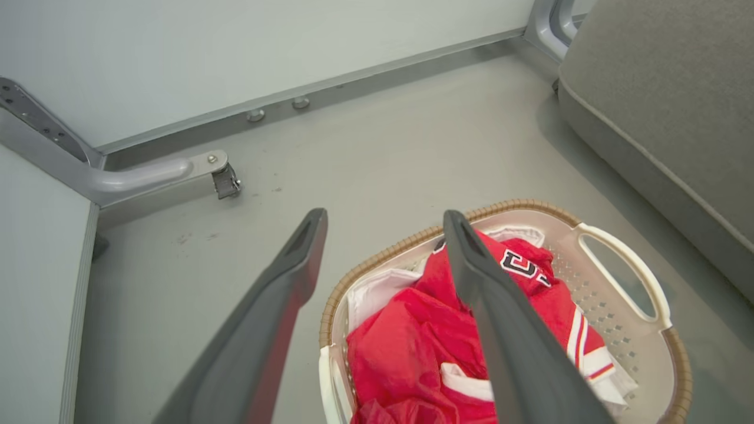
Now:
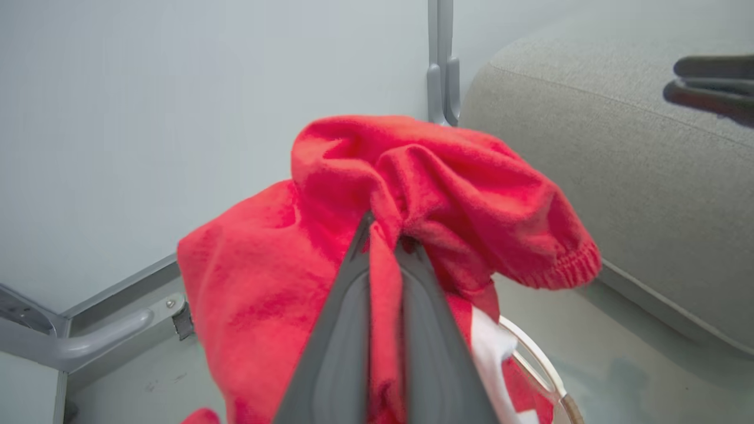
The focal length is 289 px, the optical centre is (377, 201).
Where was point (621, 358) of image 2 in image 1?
[693, 332]
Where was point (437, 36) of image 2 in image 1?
out of view
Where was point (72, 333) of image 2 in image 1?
[106, 168]
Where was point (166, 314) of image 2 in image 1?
[206, 169]
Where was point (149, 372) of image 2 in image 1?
[182, 225]
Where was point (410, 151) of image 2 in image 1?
moved
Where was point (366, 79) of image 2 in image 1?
out of view
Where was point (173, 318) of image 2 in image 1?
[213, 175]
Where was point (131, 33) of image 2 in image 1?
out of view
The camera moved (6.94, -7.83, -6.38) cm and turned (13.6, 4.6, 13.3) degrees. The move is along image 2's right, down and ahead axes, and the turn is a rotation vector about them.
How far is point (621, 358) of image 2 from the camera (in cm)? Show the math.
Same point in image 1: (693, 332)
Lens distortion: too large to triangulate
Depth ≈ 42.7 cm
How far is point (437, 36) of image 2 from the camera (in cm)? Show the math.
Same point in image 1: out of view, so can't triangulate
Depth ≈ 70.3 cm
